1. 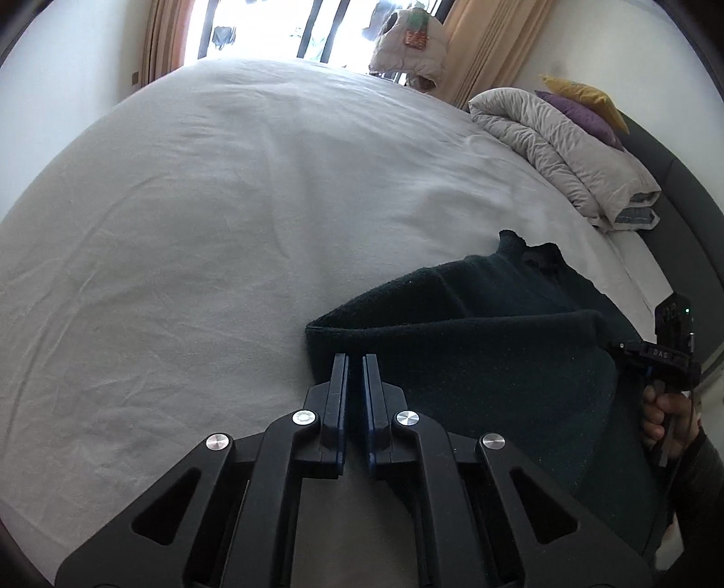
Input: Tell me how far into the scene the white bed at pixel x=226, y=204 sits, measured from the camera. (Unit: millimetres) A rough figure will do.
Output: 173 mm
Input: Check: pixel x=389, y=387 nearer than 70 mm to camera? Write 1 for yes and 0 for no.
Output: 0
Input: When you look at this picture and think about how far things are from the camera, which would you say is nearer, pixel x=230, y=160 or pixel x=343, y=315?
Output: pixel x=343, y=315
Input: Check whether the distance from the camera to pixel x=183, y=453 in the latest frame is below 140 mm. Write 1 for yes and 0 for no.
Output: 1
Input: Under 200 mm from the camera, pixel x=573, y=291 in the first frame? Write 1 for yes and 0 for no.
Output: 0
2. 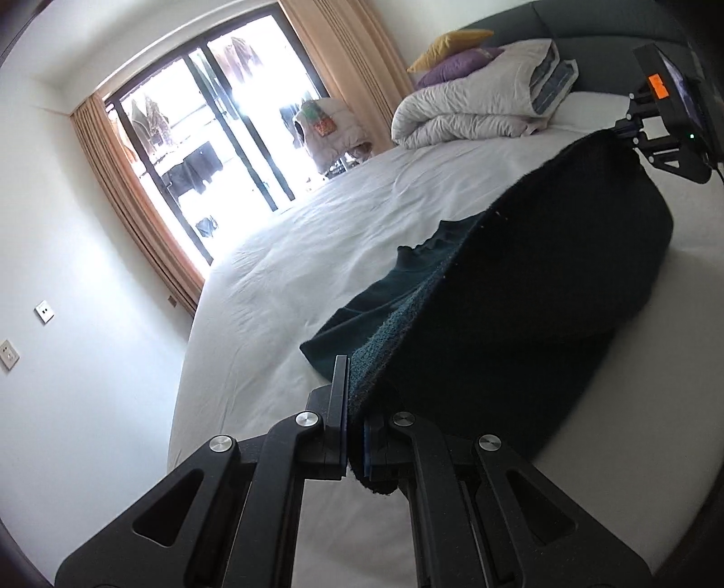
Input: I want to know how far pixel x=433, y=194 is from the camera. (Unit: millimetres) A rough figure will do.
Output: 682 mm
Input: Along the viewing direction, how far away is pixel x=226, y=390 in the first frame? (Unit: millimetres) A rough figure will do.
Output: 109 mm
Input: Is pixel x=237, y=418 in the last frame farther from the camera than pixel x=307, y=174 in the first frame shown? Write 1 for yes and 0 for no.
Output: 1
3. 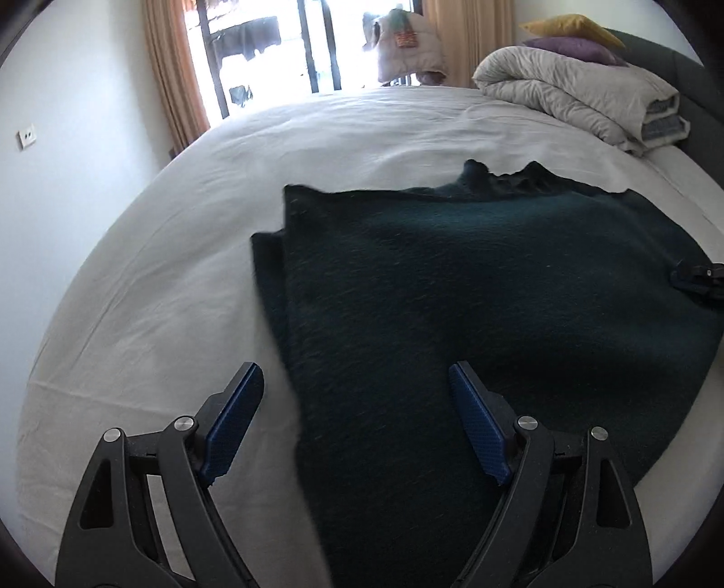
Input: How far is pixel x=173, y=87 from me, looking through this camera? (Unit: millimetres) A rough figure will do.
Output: 1261 mm
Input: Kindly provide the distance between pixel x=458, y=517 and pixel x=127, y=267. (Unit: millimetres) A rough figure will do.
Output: 341 mm
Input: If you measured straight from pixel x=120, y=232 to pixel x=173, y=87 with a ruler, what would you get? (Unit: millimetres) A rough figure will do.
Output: 1977 mm
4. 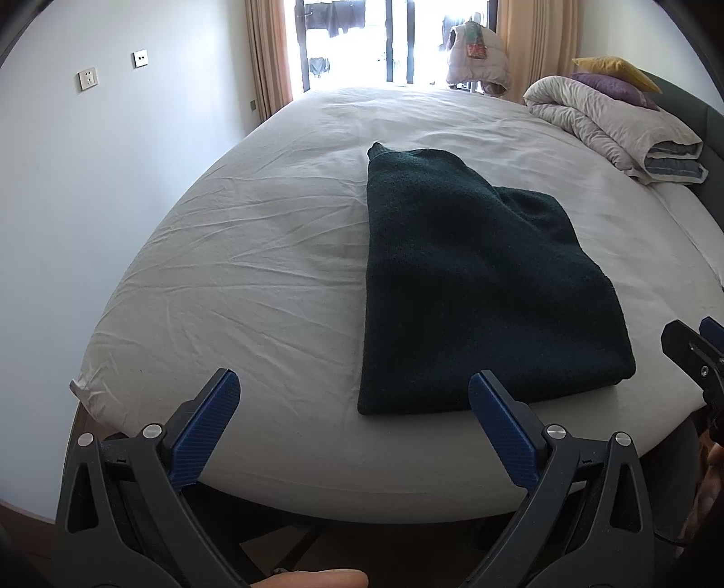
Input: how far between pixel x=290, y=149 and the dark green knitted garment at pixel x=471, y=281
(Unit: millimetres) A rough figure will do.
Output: 377 mm
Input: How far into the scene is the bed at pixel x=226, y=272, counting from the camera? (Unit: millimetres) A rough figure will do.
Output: 232 mm
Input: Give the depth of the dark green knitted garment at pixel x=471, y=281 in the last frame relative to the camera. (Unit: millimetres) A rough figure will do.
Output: 179 mm
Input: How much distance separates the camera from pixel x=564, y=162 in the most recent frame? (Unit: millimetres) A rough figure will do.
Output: 496 mm
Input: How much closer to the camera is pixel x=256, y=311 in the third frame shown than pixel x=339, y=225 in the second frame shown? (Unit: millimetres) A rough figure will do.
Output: 615 mm
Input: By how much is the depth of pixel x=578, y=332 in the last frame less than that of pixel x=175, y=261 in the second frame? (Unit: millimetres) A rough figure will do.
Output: 1796 mm
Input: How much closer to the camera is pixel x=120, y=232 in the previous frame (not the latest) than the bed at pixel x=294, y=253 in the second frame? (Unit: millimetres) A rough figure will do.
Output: 477 mm
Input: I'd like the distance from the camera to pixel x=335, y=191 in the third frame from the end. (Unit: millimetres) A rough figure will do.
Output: 1243 mm
